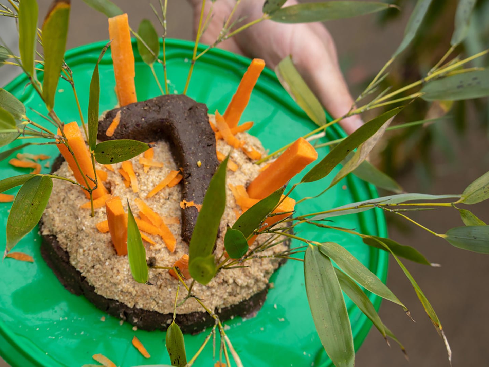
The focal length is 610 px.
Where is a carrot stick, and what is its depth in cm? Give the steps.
Position in the image: (122, 58)
Edge pixels: (118, 15), (127, 104)
Apparent size = √((127 - 118)² + (104 - 15)²) = 89 px
Physical size ≈ 8.2 cm
Depth = focal length · physical size / apparent size = 610 · 8.2 / 89 = 56.2 cm
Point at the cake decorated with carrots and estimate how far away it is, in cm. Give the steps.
Position in the image: (166, 202)
Edge pixels: (122, 317), (254, 58)
Apparent size = √((254 - 122)² + (317 - 58)²) = 291 px
Physical size ≈ 26.7 cm
Depth = focal length · physical size / apparent size = 610 · 26.7 / 291 = 56.0 cm
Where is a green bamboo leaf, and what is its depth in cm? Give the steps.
Position in the image: (375, 201)
Edge pixels: (310, 218), (458, 196)
Apparent size = √((458 - 310)² + (218 - 196)²) = 150 px
Physical size ≈ 11.0 cm
Depth = focal length · physical size / apparent size = 610 · 11.0 / 150 = 44.7 cm
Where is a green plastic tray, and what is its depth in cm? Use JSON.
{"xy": [75, 320], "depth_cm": 56.3}
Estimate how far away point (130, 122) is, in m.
0.565
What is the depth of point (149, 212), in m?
0.549
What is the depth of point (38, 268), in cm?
58.8
